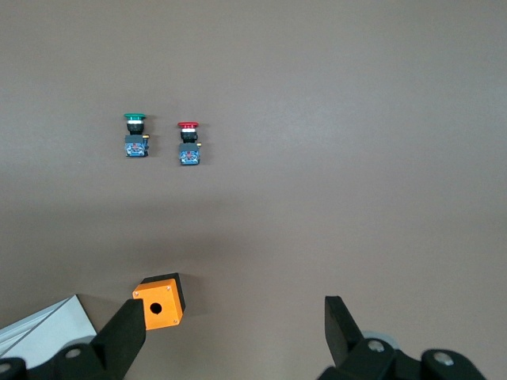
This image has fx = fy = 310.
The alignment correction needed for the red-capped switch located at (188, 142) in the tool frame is 10.7 cm to the left and 10.2 cm up.
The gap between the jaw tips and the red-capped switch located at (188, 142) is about 44.1 cm.
